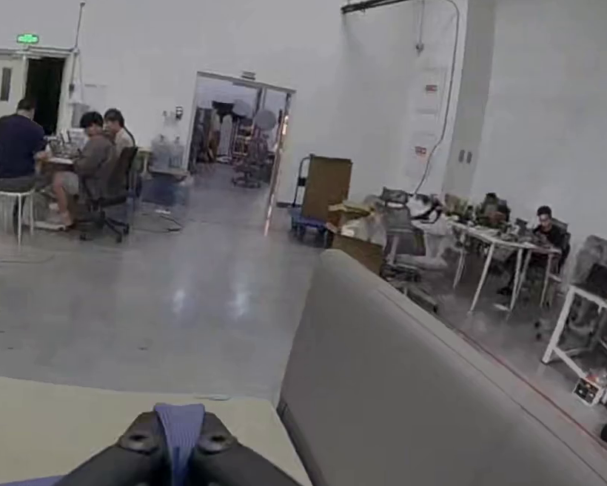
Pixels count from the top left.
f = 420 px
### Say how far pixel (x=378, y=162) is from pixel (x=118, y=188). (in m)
Best guess: 5.600 metres.

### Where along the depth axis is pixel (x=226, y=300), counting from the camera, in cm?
I'd estimate 325.3 centimetres.

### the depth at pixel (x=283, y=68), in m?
About 6.873 metres.

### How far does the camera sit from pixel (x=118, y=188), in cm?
Maybe 375.8 centimetres.

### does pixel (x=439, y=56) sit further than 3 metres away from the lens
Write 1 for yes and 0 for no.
1

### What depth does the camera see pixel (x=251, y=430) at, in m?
Roughly 1.113 metres from the viewpoint.

